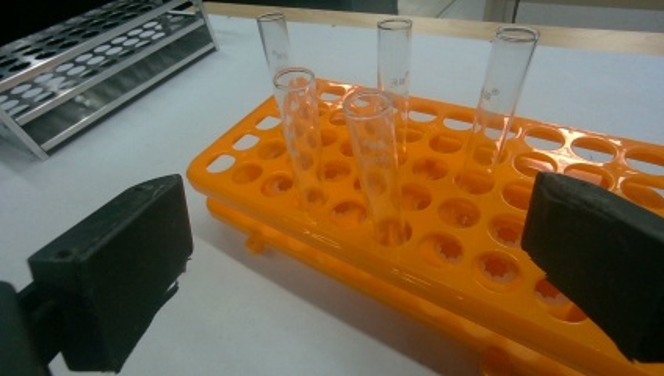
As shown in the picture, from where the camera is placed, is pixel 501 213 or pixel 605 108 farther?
pixel 605 108

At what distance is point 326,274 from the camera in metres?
0.180

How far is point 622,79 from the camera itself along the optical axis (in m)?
0.283

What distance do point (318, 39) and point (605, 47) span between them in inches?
12.51

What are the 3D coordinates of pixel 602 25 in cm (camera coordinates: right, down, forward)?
(99.3, -59.4, 124.0)

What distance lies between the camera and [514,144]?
179mm

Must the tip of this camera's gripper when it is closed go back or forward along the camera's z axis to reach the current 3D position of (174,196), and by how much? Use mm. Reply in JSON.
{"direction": "back", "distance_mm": 34}

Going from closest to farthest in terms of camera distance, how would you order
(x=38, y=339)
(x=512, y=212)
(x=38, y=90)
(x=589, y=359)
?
(x=38, y=339) → (x=589, y=359) → (x=512, y=212) → (x=38, y=90)

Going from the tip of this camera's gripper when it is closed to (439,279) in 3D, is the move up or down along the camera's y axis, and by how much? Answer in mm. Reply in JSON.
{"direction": "down", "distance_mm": 29}

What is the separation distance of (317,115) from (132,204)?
81 millimetres

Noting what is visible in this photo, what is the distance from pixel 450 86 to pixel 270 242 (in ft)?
0.737

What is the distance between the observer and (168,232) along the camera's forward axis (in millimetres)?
75

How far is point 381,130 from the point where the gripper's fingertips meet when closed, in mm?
27

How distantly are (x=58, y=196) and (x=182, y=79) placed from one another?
0.625ft

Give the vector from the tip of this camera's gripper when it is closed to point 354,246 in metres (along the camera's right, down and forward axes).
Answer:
(0.001, 0.019, 0.037)

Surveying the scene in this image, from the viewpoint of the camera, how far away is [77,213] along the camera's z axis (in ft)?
0.863

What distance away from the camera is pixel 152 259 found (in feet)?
0.231

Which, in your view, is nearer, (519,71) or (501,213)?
(519,71)

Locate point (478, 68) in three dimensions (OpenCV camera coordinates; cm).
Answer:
(14.3, -11.6, 32.9)

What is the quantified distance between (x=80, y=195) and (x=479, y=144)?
0.303 metres

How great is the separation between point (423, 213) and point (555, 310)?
0.060 metres

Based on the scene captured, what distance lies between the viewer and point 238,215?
0.202m

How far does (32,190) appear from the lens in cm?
29.3

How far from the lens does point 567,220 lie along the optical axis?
0.234ft

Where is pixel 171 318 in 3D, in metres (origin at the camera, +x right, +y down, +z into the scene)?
(-0.090, 0.074, 0.191)

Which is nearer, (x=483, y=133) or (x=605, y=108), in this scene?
(x=483, y=133)

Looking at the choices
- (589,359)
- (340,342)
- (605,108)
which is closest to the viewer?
(589,359)
